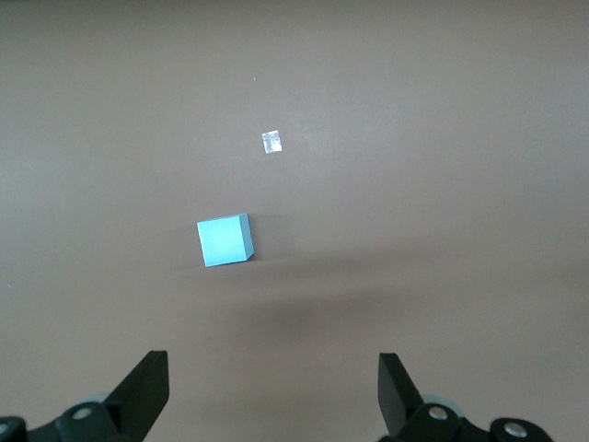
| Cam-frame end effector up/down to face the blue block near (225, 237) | up |
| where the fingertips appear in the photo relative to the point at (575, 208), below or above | below |
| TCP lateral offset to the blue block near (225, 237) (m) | left by 0.085 |
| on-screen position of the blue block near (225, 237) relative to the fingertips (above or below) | above |
